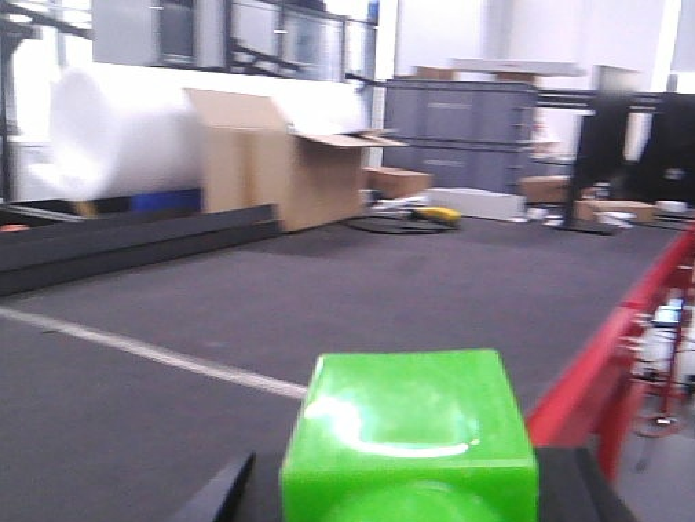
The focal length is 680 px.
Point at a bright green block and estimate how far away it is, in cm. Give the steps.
Pixel: (409, 468)
Opposite edges: (284, 507), (536, 505)
Apparent size = √((536 − 284)² + (507 − 505)²) = 252 px
True size ≈ 3.4 cm
Distance = focal length × true size ÷ apparent size = 680 × 3.4 ÷ 252 = 9.2 cm
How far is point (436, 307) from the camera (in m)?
1.212
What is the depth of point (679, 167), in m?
2.672
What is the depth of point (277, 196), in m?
1.706
